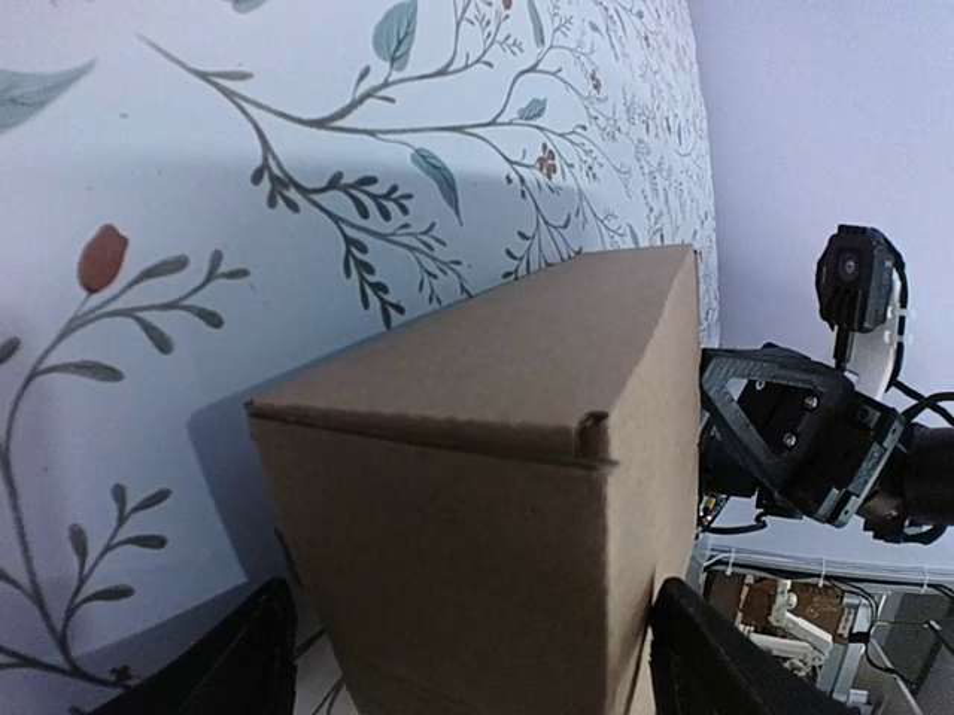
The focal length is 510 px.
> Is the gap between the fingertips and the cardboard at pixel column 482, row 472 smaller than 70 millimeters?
yes
